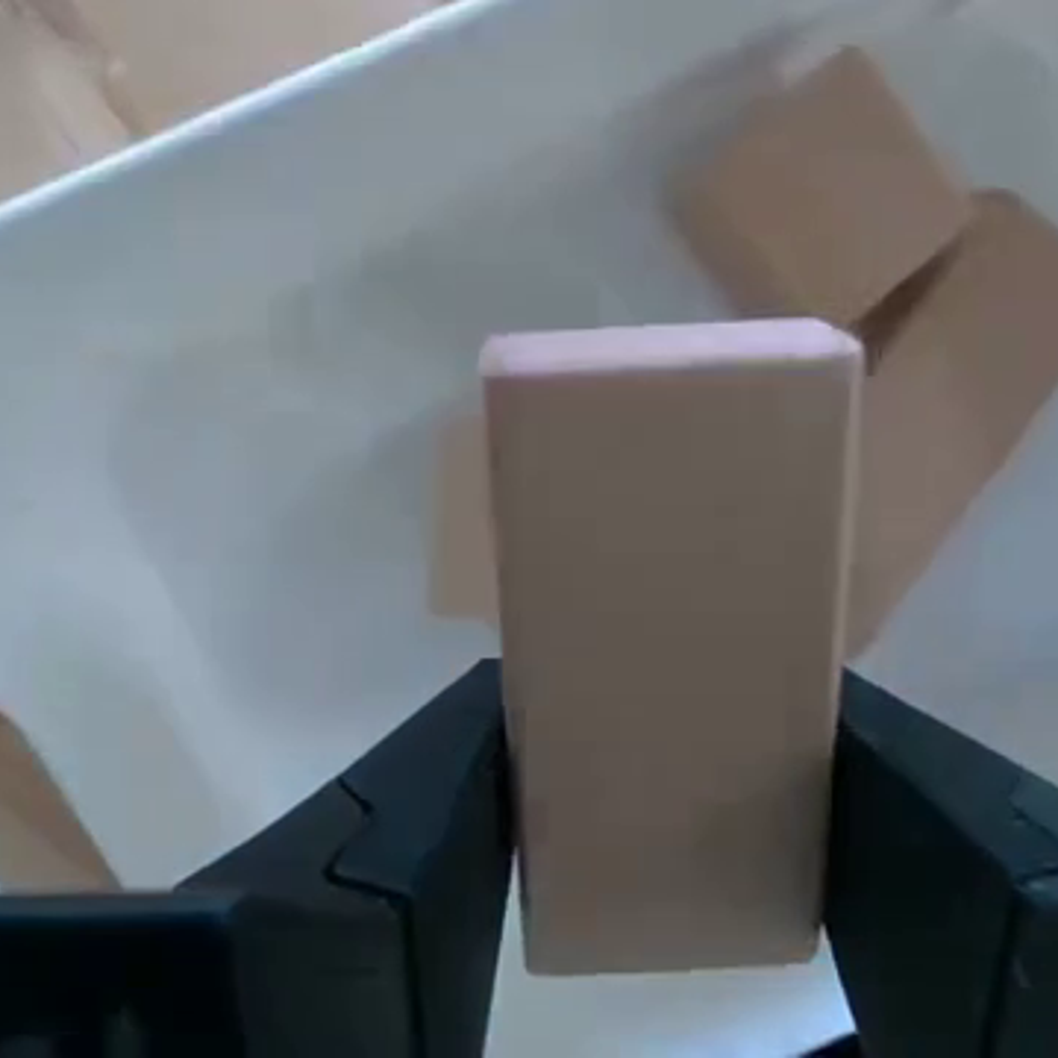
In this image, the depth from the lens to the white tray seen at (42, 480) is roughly 16.7 centimeters.
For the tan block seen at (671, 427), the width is 2.8 centimeters.
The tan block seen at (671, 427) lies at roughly 7.3 centimeters from the camera.
